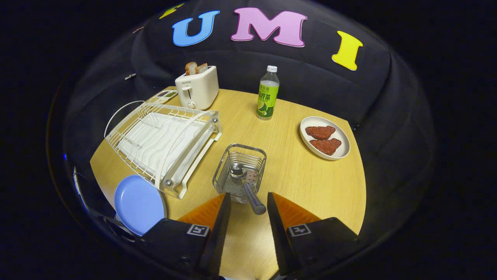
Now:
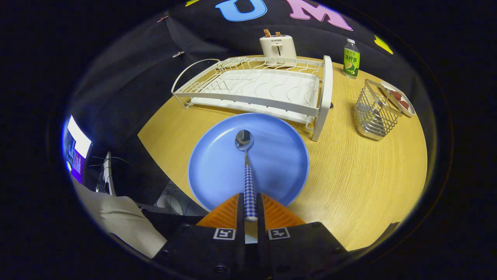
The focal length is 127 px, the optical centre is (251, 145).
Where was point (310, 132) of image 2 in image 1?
[177, 192]
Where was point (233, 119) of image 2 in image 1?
[133, 176]
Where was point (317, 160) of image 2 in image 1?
[174, 213]
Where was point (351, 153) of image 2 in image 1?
hidden
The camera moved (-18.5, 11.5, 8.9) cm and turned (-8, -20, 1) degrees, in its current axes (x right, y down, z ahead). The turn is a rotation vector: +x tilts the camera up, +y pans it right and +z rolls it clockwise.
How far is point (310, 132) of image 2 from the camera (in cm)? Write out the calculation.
In image 1: (177, 192)
Lens distortion: too large to triangulate
Estimated depth ≈ 21.4 cm
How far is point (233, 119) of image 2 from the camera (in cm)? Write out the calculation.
In image 1: (133, 176)
Lens distortion: too large to triangulate
Estimated depth ≈ 22.8 cm
